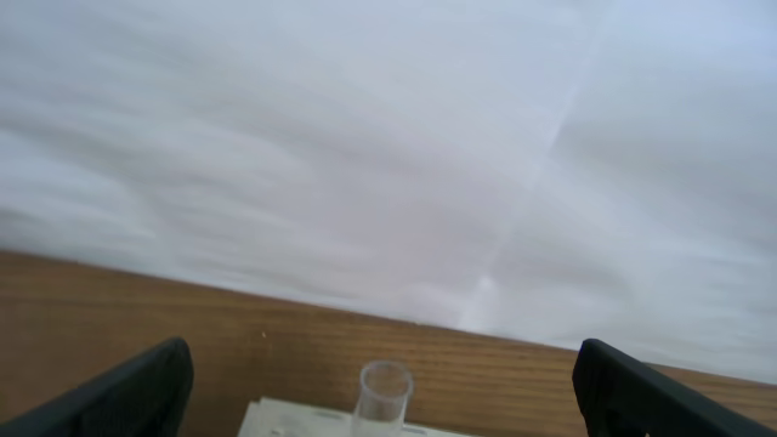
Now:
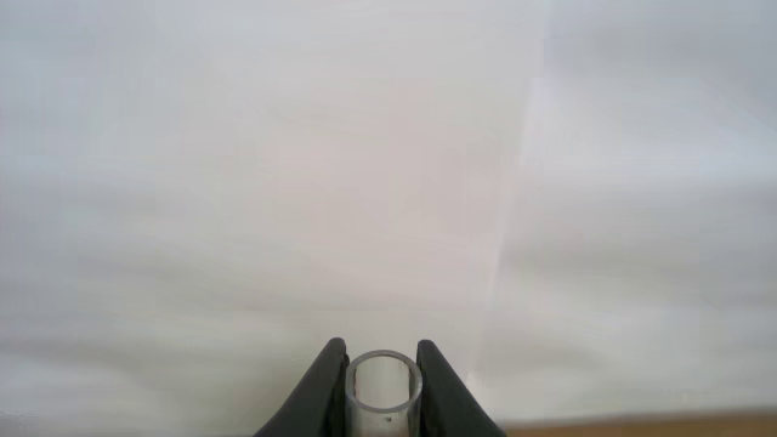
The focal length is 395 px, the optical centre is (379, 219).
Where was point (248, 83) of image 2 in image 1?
out of view
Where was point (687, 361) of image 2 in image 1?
[714, 312]
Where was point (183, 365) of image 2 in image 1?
[185, 190]
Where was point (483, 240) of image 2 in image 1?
[538, 110]
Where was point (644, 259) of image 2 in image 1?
[709, 178]
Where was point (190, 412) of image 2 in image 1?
[184, 246]
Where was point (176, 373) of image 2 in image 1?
[176, 197]
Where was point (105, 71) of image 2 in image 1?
out of view
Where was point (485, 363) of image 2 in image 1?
[501, 261]
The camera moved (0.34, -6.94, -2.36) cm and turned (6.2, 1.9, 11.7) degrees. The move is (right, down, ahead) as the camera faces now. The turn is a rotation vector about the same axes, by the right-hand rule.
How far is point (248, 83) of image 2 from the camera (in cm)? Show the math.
In image 1: out of view, so can't triangulate
Depth by eye ≈ 20.5 cm
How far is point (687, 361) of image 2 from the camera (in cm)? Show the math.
In image 1: (714, 312)
Lens distortion: small
With the camera's turn undone = (714, 312) rotated by (-6.2, -1.9, -11.7) degrees = (715, 286)
Shift in y = 286 - 361 = -75 px
Pixels from centre = 286 - 219 = 67 px
Depth = (focal length * move down - pixels from centre * move ahead) / shift = (395 * (-6.94) - 67 * (-2.36)) / (-75) = (-2741.3 - (-158.12)) / (-75) = -2583.18 / (-75) = 34.4 cm
